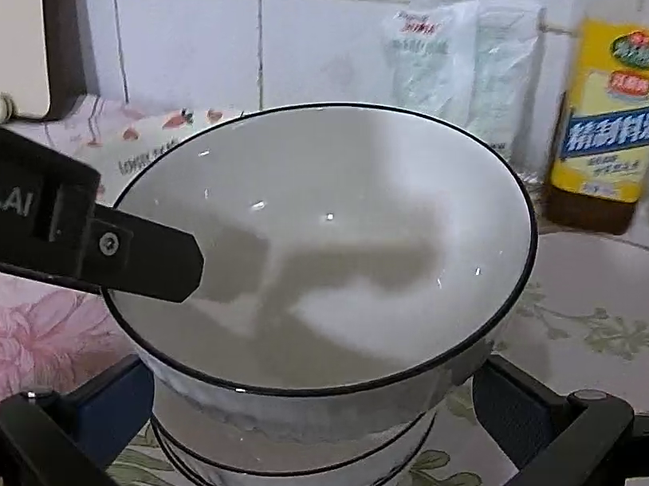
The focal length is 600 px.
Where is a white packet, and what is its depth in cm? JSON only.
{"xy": [428, 42], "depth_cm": 41.6}
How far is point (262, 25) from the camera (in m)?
0.49
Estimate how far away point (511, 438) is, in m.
0.11
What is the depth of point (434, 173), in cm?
18.2
